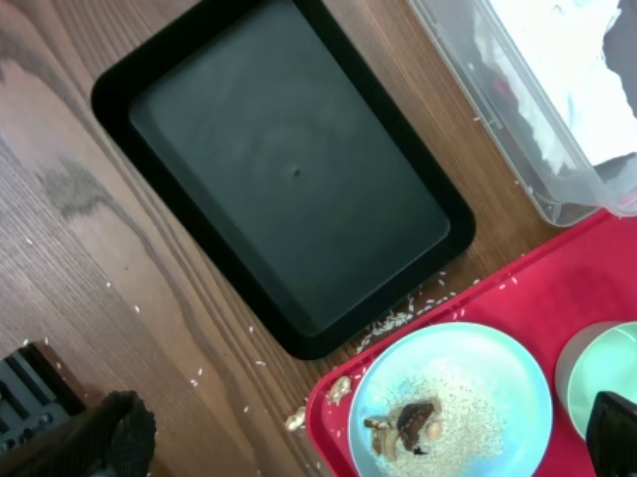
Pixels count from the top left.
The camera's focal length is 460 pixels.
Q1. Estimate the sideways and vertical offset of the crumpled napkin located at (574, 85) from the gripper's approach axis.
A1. 6.8 in to the right and 1.2 in up

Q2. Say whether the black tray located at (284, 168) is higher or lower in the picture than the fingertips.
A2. Higher

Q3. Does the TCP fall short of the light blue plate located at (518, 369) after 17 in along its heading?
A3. No

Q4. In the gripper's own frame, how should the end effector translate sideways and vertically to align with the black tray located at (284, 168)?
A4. 2.9 in to the left and 1.4 in down

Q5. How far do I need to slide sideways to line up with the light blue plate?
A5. 5.4 in to the right

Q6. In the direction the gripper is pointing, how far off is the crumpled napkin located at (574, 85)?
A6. About 13.4 in

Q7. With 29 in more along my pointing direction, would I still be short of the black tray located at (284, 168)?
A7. No

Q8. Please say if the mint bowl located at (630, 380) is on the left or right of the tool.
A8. Right

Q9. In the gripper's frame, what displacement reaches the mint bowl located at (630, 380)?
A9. 9.9 in to the right, 9.1 in down and 10.6 in forward

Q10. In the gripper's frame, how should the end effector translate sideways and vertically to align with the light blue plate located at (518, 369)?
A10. 5.4 in to the right and 8.2 in down

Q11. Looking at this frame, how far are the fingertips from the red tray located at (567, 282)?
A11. About 15.0 in

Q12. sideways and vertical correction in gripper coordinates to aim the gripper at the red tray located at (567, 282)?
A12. 7.3 in to the right and 5.5 in down

